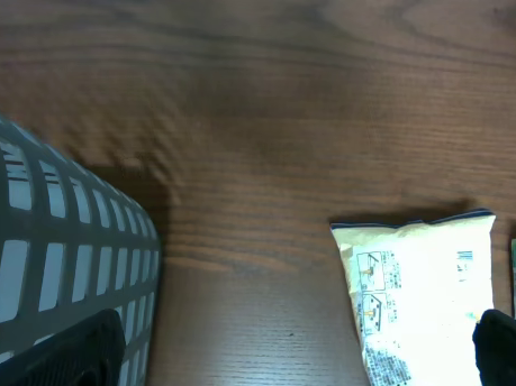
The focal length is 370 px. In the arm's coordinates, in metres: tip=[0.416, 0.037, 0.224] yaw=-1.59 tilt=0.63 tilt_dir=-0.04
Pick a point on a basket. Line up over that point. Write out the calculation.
Basket: at (35, 247)
Spot straight below the gripper: (289, 285)
Error right in the image ≈ -0.097 m
Error up in the image ≈ 0.023 m
Image right, in the arm's axes = (cos(yaw), sin(yaw)) = (cos(-1.59), sin(-1.59)) = (-0.019, -1.000)
Image up, in the arm's axes = (-sin(yaw), cos(yaw)) = (1.000, -0.019)
Move = error right × image right + error up × image up = -0.097 × (-0.019, -1.000) + 0.023 × (1.000, -0.019) = (0.025, 0.097) m
Target = tip + move = (0.416, 0.037) + (0.025, 0.097) = (0.441, 0.134) m
Distance to move = √(0.025² + 0.097²) = 0.100 m
Already lined up (within 0.02 m)? 0.100 ≥ 0.02, so no
